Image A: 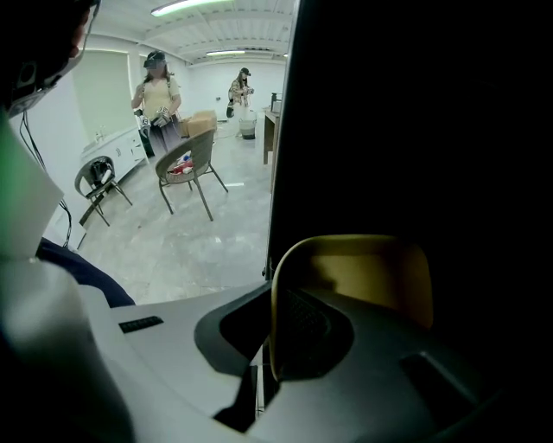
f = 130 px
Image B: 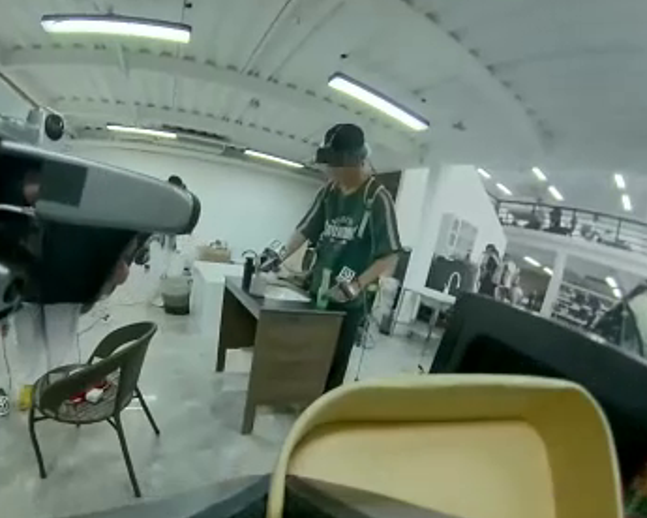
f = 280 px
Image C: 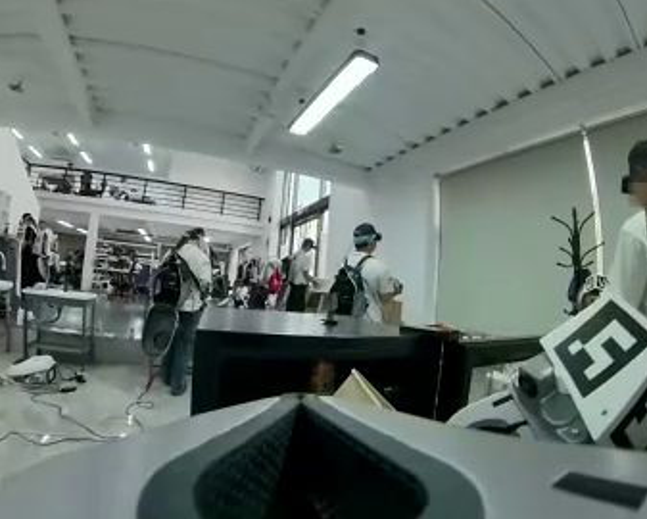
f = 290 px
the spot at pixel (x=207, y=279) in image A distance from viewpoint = 0.735 metres
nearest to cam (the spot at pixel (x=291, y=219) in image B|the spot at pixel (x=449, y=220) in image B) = The spot at pixel (x=449, y=220) in image B
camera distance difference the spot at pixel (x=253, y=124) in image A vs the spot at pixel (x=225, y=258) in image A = 1.700 metres
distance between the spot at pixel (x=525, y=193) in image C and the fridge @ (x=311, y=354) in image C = 2.856 metres
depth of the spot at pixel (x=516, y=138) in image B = 3.004 metres
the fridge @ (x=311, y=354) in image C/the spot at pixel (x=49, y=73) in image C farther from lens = The spot at pixel (x=49, y=73) in image C
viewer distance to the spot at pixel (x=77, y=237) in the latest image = 3.783 metres
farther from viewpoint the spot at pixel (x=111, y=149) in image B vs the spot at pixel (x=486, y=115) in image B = The spot at pixel (x=111, y=149) in image B
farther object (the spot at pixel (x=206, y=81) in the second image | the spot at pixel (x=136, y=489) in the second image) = The spot at pixel (x=206, y=81) in the second image
